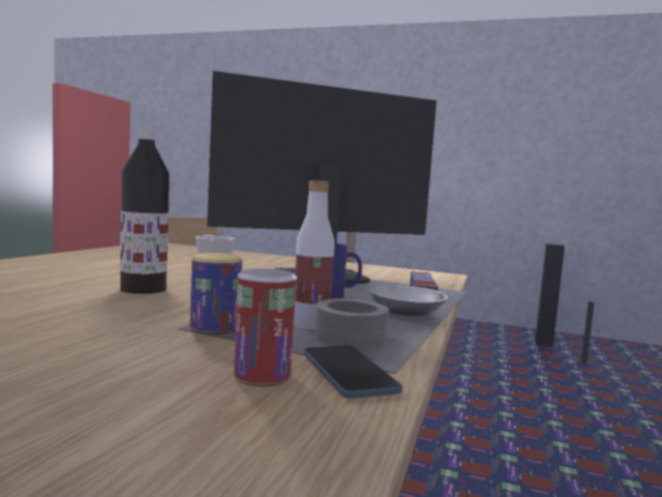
In this picture, how far from the camera is the bowl seen at (411, 295)?
Answer: 99.8 centimetres
Please give distance of the can seen at (214, 292) from the bowl seen at (411, 295).
Answer: 43.6 centimetres
is the surface at (217, 267) closer than 50 centimetres to the camera
(yes/no)
Answer: No
Depth difference? the surface at (413, 110) vs. the can seen at (214, 292).
Answer: 56.9 centimetres
How far does the camera sit from the bottle seen at (313, 257)?
Answer: 76.8 centimetres
